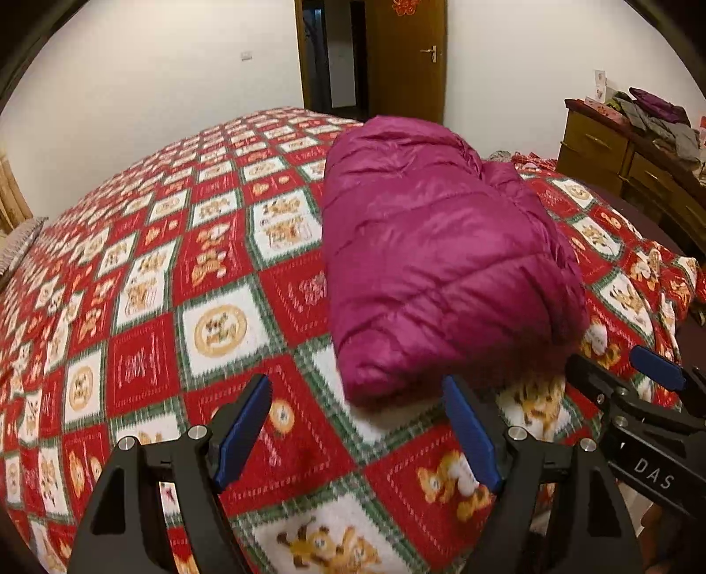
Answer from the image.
Operator: How far from point (182, 196) is point (519, 99) (inches)? Roughly is fine.
Robot: Best guess: 74 inches.
Operator: Is point (519, 99) nearer than 30 inches to the camera or not?
Robot: no
Operator: what depth is point (248, 367) at
Measure in inches. Roughly is fine.
Robot: That's 7 inches.
Operator: Which is farther out, point (519, 155) or point (430, 82)?
Robot: Point (430, 82), I'd say.
Operator: Which object, point (502, 414) or point (163, 141), has more distance to the camera?
Robot: Probably point (163, 141).
Operator: How far is point (519, 155) located from point (502, 414) (inches)? Roughly is fine.
Robot: Somewhere around 69 inches.
